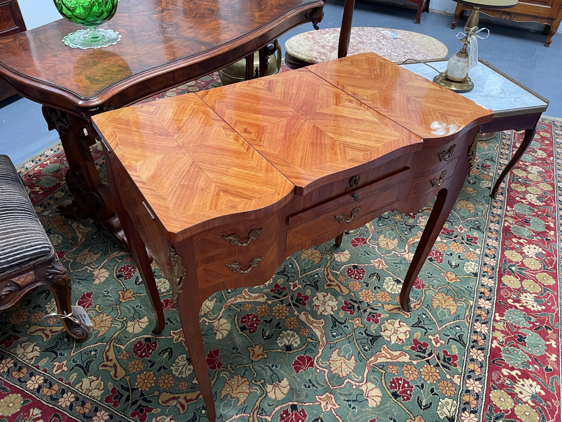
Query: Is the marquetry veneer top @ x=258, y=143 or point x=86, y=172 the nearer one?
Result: The marquetry veneer top @ x=258, y=143
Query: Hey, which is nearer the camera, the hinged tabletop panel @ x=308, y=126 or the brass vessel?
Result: The hinged tabletop panel
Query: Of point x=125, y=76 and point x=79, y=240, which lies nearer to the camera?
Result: Point x=125, y=76
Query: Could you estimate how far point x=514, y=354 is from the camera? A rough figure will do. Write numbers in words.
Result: One hundred sixty-three centimetres
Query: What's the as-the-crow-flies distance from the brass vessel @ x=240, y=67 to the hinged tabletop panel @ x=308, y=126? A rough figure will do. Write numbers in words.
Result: One hundred forty-four centimetres
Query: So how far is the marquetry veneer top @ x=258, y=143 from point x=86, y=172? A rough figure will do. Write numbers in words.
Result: Eighty-two centimetres
